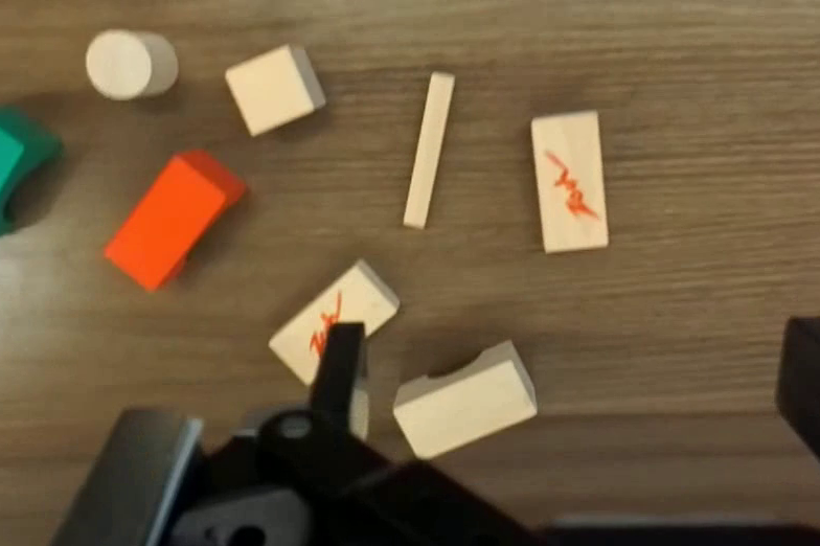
(1) If the wooden cube seen at x=275, y=89 slid into the wooden arch seen at x=465, y=402, which way would the wooden arch seen at x=465, y=402 get knocked from the camera's view, left or right?
Solution: right
(2) If columns are counted from the image's left edge, is the wooden cube seen at x=275, y=89's column number minus the wooden cylinder seen at x=132, y=66's positive or negative?
Solution: positive
(3) Listing them right to left as the camera sees them, which should I name first, the thin stick seen at x=430, y=152 or the wooden cylinder seen at x=132, y=66?
Solution: the thin stick
